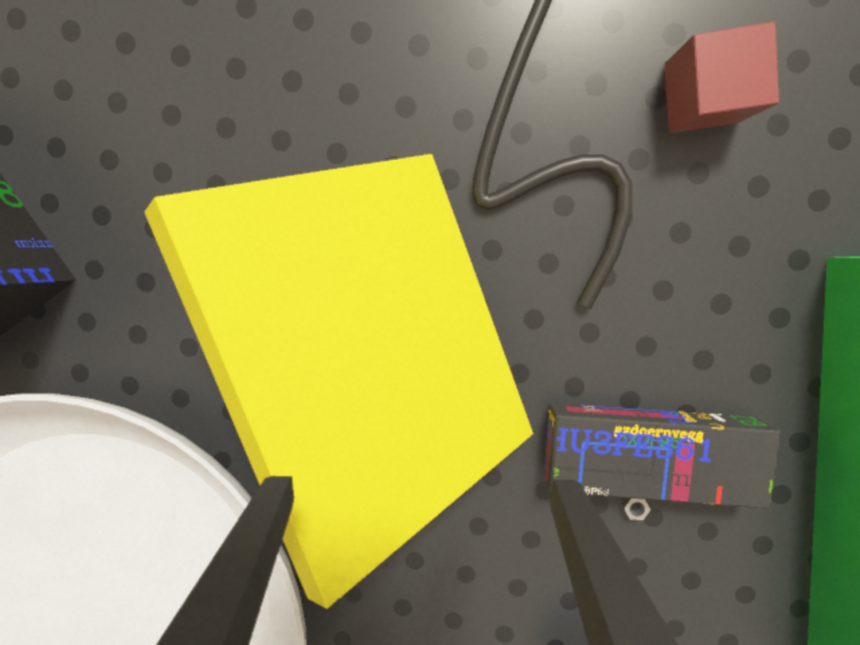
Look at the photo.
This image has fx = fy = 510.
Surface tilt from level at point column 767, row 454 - 0°
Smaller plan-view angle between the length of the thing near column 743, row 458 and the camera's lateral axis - 3°
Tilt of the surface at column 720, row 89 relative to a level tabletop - 0°
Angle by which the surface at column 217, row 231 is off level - 47°
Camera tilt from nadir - 8°
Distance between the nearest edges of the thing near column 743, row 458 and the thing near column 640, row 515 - 0.6 centimeters
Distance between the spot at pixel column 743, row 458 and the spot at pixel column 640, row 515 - 4.9 centimeters
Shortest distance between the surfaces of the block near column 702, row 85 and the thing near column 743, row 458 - 11.5 centimeters
